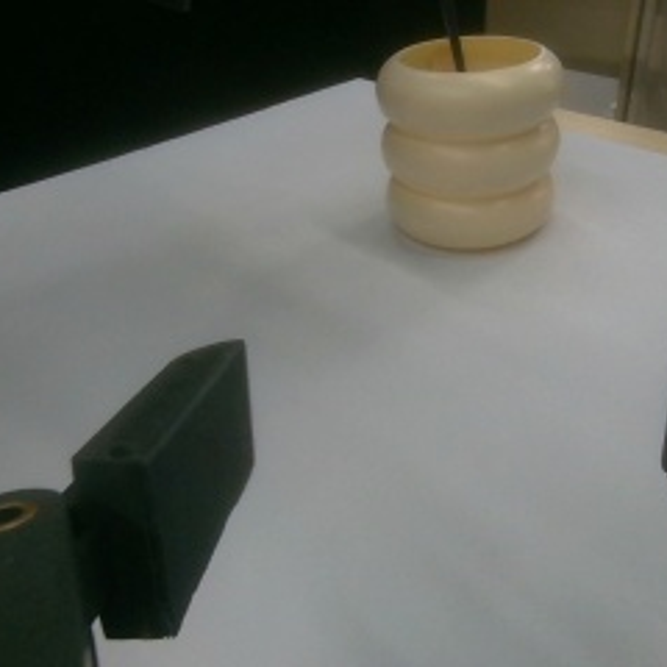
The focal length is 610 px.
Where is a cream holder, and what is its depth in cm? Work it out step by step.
Location: (471, 134)
Endpoints: (382, 143), (557, 143)
Size in the image = 557 − 382 = 175 px
Real size ≈ 9.4 cm
Depth = focal length × real size ÷ size in the image = 610 × 9.4 ÷ 175 = 32.8 cm
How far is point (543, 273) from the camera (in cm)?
32.8
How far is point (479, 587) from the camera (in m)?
0.19
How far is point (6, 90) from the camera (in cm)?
50.5
